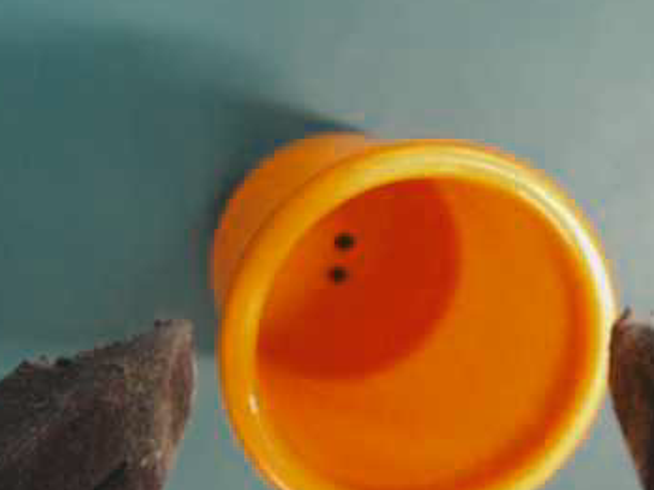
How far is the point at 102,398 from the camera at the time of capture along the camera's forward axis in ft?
0.43

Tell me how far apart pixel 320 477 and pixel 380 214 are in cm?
7.4

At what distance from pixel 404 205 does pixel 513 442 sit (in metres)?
0.06

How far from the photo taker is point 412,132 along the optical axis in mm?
248

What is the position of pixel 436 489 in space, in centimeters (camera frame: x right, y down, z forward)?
(1.8, 4.0, 19.2)

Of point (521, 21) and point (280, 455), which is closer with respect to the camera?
point (280, 455)

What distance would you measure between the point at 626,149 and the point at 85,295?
0.12 m

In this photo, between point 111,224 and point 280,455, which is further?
point 111,224

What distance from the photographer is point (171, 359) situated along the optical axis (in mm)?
156

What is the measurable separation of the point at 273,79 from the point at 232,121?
0.01 meters

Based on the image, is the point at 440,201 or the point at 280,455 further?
the point at 440,201

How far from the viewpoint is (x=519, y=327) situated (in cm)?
21.5

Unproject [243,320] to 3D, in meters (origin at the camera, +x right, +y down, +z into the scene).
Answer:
(-0.012, 0.011, 0.172)

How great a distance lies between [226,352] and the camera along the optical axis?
0.566 feet

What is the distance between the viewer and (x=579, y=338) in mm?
194

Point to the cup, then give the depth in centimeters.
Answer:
(414, 329), 24.3 centimeters

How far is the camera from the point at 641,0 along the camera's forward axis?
0.836 ft

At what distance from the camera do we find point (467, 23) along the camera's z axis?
24.6 centimetres
